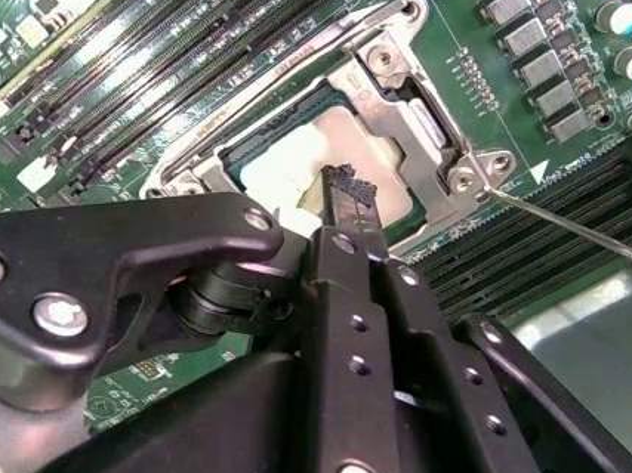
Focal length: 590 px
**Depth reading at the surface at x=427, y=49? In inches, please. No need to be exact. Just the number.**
7

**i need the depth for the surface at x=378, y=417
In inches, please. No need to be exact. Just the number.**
3

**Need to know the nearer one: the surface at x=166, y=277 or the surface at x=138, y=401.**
surface at x=166, y=277

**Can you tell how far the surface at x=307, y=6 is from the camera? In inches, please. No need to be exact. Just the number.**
6

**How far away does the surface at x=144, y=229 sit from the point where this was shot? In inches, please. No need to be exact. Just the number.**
4

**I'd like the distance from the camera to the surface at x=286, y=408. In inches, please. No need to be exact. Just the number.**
3

